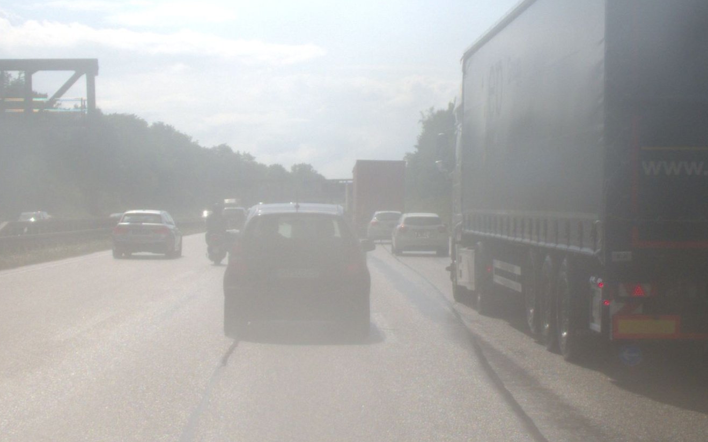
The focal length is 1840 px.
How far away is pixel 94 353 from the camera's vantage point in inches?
740

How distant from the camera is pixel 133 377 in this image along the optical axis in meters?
16.0

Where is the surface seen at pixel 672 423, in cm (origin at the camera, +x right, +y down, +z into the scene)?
(229, 144, 1322)

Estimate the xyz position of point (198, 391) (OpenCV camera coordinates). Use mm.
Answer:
(-1292, 1403, 15205)

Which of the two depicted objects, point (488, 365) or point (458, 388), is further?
point (488, 365)

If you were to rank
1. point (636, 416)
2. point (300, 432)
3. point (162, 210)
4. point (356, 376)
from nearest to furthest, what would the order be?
1. point (300, 432)
2. point (636, 416)
3. point (356, 376)
4. point (162, 210)

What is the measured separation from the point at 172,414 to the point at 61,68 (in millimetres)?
67469

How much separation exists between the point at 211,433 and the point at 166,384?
11.2ft

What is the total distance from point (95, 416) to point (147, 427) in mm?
458

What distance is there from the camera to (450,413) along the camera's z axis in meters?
13.4

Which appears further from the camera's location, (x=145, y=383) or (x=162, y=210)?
(x=162, y=210)

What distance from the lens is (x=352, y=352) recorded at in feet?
63.1

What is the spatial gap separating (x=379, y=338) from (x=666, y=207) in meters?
6.86

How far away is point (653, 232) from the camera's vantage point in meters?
14.8

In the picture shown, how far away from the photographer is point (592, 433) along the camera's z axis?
1258 cm

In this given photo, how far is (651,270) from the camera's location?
596 inches

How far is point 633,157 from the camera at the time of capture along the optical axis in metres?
15.0

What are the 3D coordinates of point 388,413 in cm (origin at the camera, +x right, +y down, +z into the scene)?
(25, 139, 1334)

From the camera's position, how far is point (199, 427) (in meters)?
12.7

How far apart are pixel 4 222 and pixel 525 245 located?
1007 inches

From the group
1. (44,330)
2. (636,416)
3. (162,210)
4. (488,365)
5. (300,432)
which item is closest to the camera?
(300,432)

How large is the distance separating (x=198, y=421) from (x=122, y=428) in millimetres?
888

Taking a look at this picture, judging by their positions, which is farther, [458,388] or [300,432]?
[458,388]
